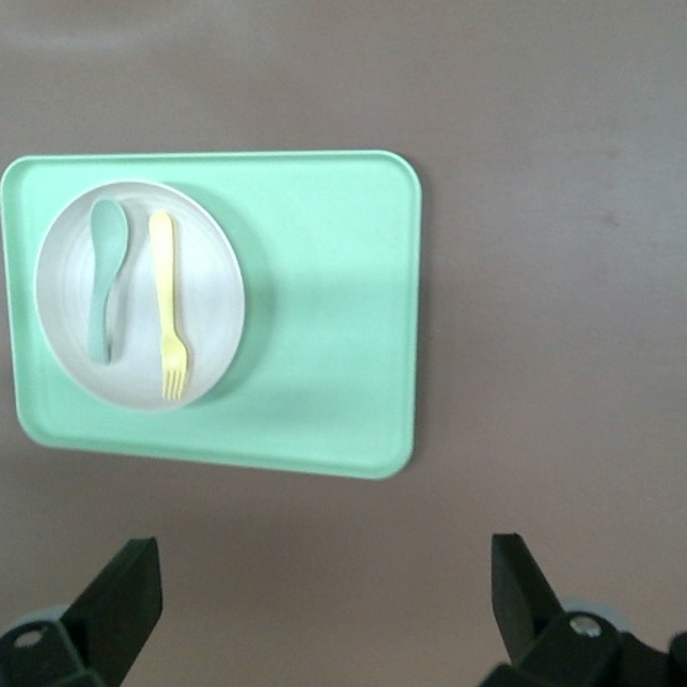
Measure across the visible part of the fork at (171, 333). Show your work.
Actual size ~ 16.6 cm
Opposite edges: (161, 210), (177, 401)
Size in pixels = sqrt((177 - 161)**2 + (401 - 210)**2) = 192 px
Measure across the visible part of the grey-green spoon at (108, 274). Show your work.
Actual size ~ 14.4 cm
Opposite edges: (106, 362), (110, 199)
Size in pixels = sqrt((110 - 106)**2 + (362 - 199)**2) = 163 px
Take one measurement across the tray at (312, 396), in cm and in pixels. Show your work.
Actual size ~ 26.9 cm
Opposite edges: (210, 153), (210, 461)
Size in pixels = 461 - 153 = 308 px
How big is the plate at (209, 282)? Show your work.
Actual size ~ 19.8 cm
Opposite edges: (140, 181), (140, 409)
Size in pixels = 409 - 181 = 228 px
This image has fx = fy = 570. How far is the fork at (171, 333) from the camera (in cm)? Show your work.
Depth = focal length * actual size / size in pixels = 570 * 16.6 / 192 = 49.3 cm
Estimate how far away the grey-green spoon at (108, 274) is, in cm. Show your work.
Depth = focal length * actual size / size in pixels = 570 * 14.4 / 163 = 50.4 cm
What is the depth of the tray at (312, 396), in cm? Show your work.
Depth = focal length * actual size / size in pixels = 570 * 26.9 / 308 = 49.8 cm
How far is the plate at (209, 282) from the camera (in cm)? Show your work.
Depth = focal length * actual size / size in pixels = 570 * 19.8 / 228 = 49.5 cm
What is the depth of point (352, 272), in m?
0.46
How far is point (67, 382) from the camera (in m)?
0.53
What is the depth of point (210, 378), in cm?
48.8
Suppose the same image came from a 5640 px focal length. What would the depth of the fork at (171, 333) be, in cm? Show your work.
Depth = focal length * actual size / size in pixels = 5640 * 16.6 / 192 = 487.6 cm
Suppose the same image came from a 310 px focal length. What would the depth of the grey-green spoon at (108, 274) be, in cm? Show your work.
Depth = focal length * actual size / size in pixels = 310 * 14.4 / 163 = 27.4 cm
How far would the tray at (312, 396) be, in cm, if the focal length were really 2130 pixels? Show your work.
Depth = focal length * actual size / size in pixels = 2130 * 26.9 / 308 = 186.0 cm
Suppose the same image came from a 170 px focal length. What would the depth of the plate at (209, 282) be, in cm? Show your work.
Depth = focal length * actual size / size in pixels = 170 * 19.8 / 228 = 14.8 cm
